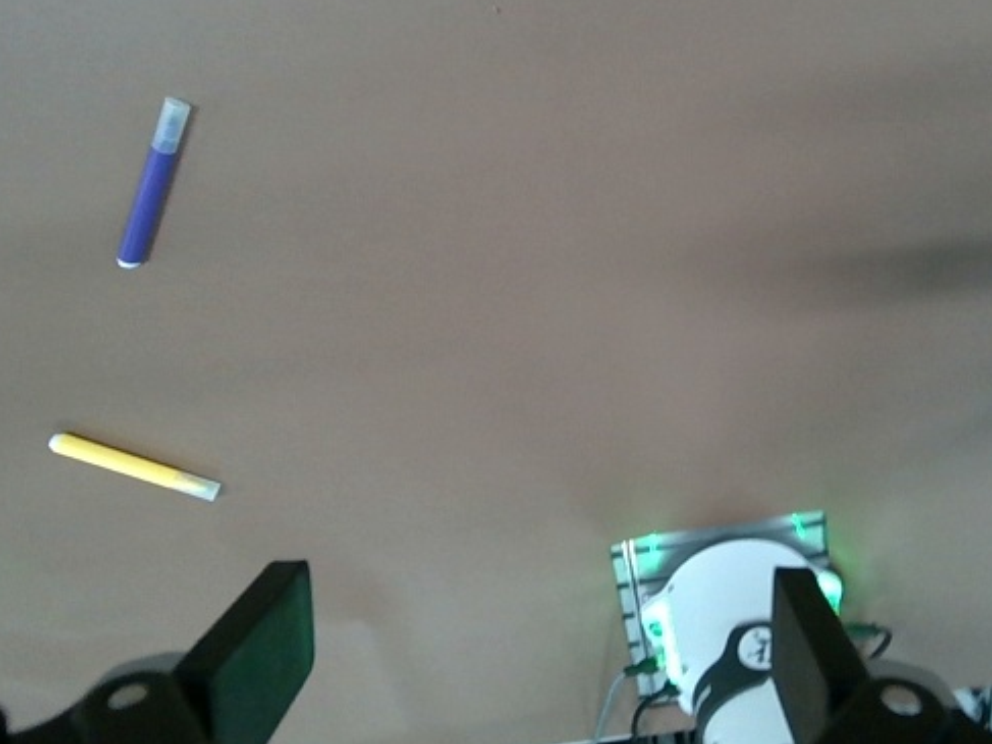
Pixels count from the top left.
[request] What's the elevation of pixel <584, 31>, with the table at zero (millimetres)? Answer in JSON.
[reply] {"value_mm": 0}
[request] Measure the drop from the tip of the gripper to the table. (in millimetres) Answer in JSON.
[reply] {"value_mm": 424}
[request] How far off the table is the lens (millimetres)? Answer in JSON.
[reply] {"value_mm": 547}
